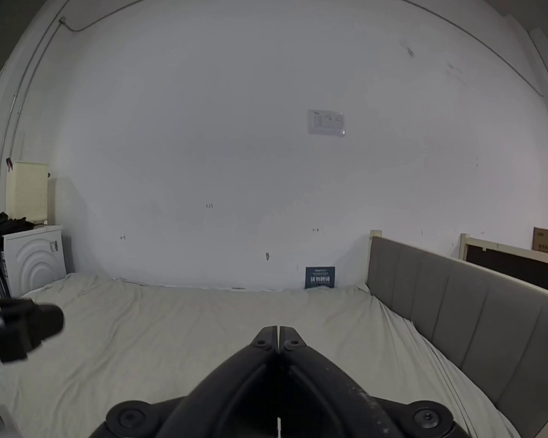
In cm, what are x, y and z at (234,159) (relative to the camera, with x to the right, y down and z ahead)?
(-22.4, -34.0, 118.8)

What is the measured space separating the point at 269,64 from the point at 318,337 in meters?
1.505

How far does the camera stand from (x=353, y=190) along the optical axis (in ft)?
3.934

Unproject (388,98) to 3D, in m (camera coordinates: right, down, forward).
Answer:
(0.761, -0.834, 1.171)

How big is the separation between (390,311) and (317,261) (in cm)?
54.2

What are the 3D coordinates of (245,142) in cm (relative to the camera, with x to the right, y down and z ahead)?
(-16.4, -44.5, 118.5)

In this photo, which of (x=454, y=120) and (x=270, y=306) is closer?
(x=270, y=306)

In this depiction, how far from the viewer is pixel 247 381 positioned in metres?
0.060

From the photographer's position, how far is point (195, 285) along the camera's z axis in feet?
3.963

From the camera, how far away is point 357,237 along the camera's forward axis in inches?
47.57

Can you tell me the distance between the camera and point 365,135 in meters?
1.186

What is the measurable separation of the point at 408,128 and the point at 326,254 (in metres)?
1.021

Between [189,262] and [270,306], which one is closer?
[270,306]

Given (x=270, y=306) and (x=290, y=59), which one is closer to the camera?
(x=270, y=306)

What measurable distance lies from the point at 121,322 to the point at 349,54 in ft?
6.512

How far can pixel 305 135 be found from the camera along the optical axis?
1.187m

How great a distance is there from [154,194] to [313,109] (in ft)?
3.594

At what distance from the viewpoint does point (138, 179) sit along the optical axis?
1.184 meters

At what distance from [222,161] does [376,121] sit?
0.991 m

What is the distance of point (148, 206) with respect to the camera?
119.2cm

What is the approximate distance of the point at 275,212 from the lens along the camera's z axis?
1203 mm
